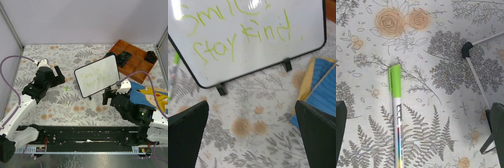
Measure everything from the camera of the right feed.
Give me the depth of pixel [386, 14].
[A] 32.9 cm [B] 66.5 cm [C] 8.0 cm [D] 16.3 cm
A
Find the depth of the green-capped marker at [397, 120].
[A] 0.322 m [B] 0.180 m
A
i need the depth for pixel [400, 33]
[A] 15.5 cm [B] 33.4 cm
B
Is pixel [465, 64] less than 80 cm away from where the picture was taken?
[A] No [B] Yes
B
